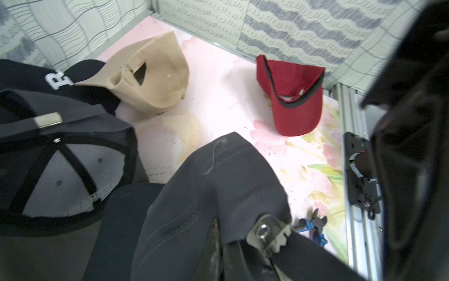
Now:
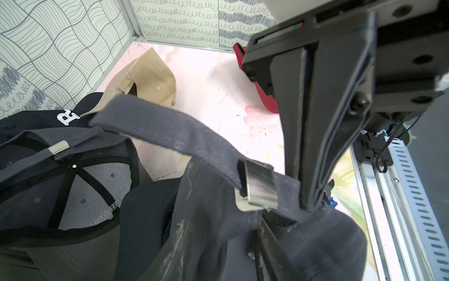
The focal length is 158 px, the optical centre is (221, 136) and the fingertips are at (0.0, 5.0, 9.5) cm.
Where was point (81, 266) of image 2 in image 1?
[44, 265]
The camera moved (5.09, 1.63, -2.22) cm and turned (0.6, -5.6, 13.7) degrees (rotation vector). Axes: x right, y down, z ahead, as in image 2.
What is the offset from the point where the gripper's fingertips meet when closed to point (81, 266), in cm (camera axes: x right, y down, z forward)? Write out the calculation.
In image 1: (44, 265)
Lens distortion: small, but non-square pixels can throw off triangulation
Depth by eye ≈ 22.6 cm
Right of the camera ≈ -20.0 cm
Down from the camera ≈ 17.5 cm
From the fingertips = (right, down, depth) - fingertips = (-20.0, 17.5, 22.6) - (0.0, 5.0, 9.5) = (-20.0, 12.5, 13.1) cm
Is that point where the fingertips would close? no
